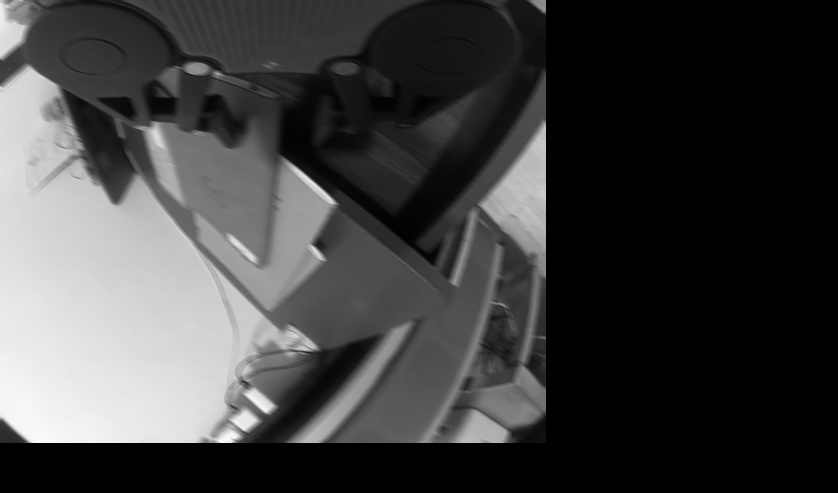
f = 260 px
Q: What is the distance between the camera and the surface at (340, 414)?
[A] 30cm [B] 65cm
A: [A]
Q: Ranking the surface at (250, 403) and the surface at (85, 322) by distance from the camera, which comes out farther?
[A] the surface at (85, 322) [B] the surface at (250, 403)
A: [A]
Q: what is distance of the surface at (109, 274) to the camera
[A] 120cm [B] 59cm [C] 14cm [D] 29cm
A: [B]
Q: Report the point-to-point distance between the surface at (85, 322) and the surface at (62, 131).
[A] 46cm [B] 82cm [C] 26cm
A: [B]
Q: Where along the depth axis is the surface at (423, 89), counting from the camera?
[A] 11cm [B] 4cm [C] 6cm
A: [C]
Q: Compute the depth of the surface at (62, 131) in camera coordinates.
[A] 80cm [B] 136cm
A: [A]
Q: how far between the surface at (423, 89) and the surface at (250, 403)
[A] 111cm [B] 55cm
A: [B]
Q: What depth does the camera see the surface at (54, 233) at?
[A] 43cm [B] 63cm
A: [B]
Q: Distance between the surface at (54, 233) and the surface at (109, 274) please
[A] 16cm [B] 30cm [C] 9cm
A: [B]
